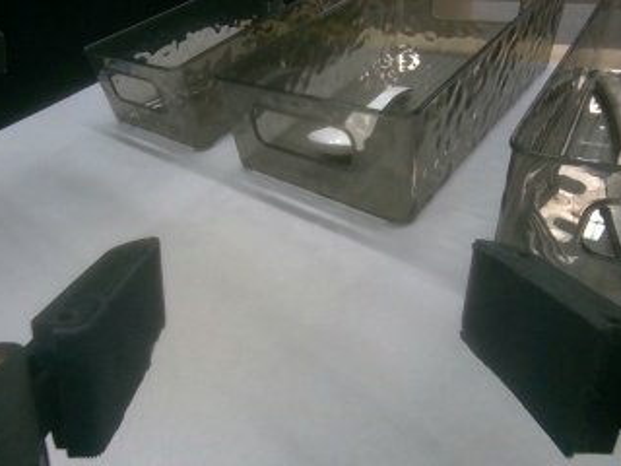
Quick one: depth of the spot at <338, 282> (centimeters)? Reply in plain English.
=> The depth at the spot at <338, 282> is 24.1 cm.
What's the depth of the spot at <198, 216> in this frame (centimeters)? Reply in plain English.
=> The spot at <198, 216> appears at a camera distance of 30.1 cm.
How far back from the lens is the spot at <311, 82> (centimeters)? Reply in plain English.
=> The depth of the spot at <311, 82> is 37.6 cm.
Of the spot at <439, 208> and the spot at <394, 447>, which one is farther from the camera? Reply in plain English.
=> Between the spot at <394, 447> and the spot at <439, 208>, the more distant from the lens is the spot at <439, 208>.
